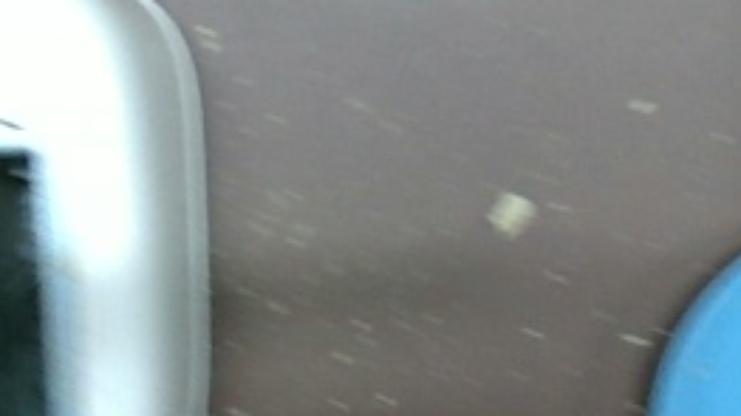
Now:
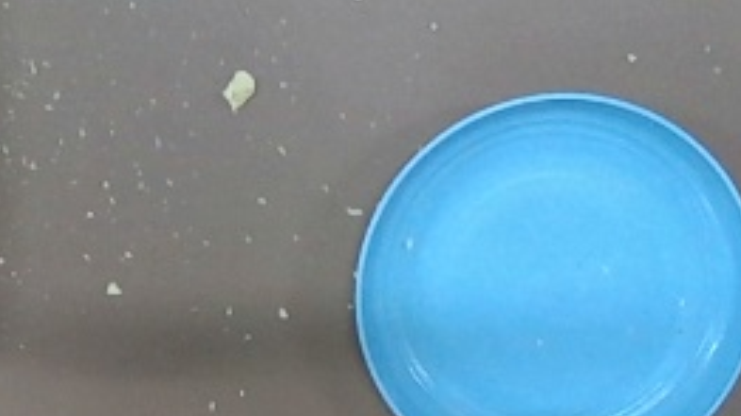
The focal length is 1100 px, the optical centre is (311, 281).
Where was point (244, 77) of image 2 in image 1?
[514, 200]
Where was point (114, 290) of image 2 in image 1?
out of view
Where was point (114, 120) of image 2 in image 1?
[371, 253]
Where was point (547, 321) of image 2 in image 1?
out of view
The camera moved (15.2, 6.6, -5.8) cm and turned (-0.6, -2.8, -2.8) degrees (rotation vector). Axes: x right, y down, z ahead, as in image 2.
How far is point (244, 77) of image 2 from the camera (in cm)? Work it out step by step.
In image 1: (514, 200)
Lens distortion: small
Corrected for the turn = (514, 200) rotated by (0.6, 2.8, 2.8) degrees = (574, 199)
Disparity in x = 574 − 244 = 330 px
Pixels from centre = 574 − 311 = 263 px
Depth = (focal length × move right − pixels from centre × move ahead) ÷ disparity = (1100 × 15.2 − 263 × (-5.8)) ÷ 330 = (16720 − (-1525.4)) ÷ 330 = 18245.4 ÷ 330 = 55.3 cm
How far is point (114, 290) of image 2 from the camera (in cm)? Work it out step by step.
In image 1: out of view, so can't triangulate
Depth by eye ≈ 57.4 cm
